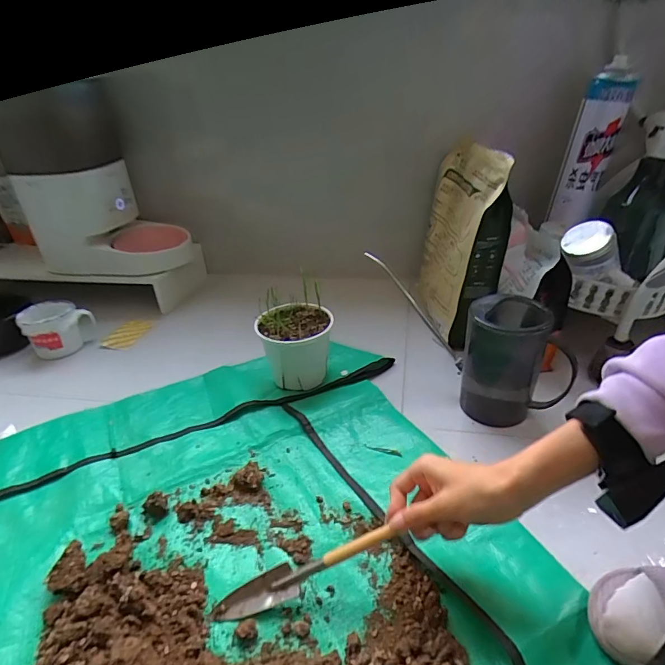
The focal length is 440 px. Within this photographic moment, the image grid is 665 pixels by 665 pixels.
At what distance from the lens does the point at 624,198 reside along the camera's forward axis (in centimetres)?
66.5

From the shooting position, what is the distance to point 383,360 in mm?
712

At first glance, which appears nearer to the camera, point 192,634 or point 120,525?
point 192,634

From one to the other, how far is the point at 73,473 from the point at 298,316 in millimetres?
360

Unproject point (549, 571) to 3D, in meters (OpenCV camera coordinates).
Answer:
(0.208, 0.229, 0.421)

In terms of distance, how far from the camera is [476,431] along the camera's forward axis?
23.17 inches

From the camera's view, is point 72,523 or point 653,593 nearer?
point 653,593

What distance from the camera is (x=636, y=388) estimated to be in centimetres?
35.0

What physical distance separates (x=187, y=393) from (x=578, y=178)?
689 millimetres

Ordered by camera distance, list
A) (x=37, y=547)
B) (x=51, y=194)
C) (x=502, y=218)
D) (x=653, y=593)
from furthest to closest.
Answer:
(x=51, y=194)
(x=502, y=218)
(x=37, y=547)
(x=653, y=593)

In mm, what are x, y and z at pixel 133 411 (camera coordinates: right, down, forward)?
(-289, 115, 639)

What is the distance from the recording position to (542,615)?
37.8cm

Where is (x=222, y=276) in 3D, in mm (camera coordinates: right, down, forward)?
(-263, -133, 1051)

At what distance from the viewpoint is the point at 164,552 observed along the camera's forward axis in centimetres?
45.6

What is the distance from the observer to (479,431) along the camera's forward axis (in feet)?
1.929

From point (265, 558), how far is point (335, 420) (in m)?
0.205

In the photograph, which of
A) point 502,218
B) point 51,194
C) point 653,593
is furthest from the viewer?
point 51,194

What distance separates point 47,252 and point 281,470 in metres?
0.672

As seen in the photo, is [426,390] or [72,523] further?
[426,390]

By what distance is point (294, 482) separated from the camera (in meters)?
0.528

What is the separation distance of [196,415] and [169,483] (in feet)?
0.387

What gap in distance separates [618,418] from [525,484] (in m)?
0.087

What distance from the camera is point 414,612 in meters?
0.395
